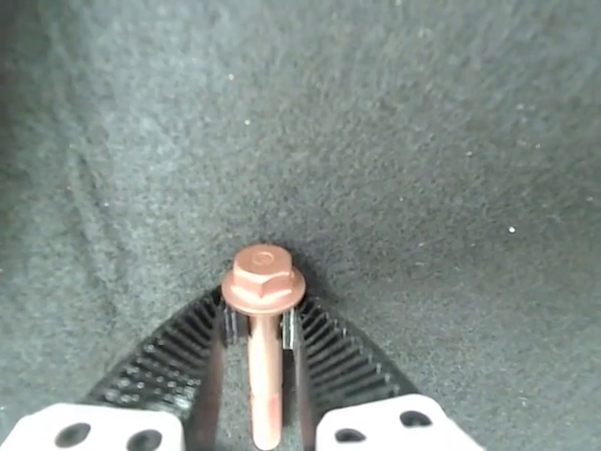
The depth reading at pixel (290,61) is 11 cm.
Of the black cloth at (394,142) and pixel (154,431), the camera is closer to pixel (154,431).
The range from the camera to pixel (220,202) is 13 cm.
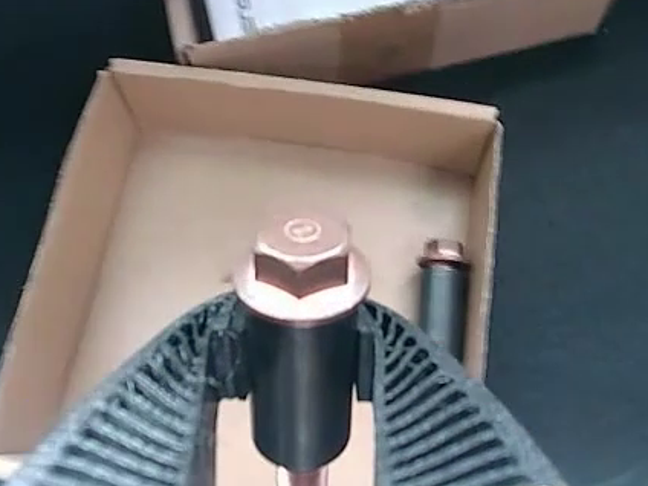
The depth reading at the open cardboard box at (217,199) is 29 cm.
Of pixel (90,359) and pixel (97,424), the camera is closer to pixel (97,424).
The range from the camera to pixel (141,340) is 28 cm.
